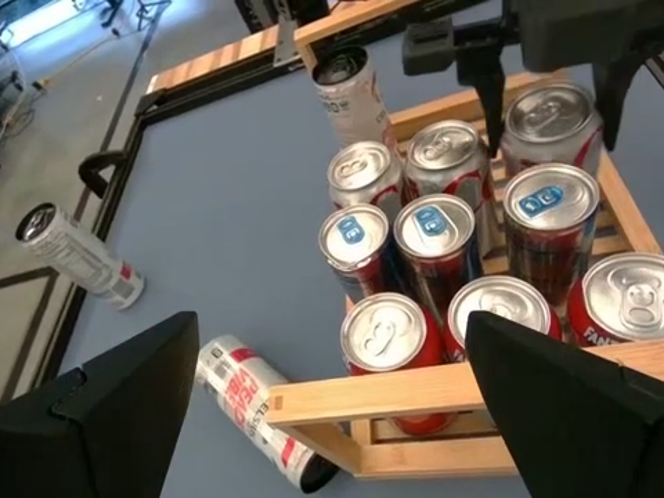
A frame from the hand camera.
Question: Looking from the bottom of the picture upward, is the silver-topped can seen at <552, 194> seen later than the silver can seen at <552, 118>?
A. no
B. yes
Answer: A

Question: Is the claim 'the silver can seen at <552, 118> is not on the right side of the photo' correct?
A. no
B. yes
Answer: A

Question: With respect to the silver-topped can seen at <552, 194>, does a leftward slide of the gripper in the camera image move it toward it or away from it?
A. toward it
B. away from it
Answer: B

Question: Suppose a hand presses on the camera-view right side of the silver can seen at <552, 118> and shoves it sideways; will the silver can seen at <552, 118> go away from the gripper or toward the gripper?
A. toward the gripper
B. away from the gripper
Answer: A

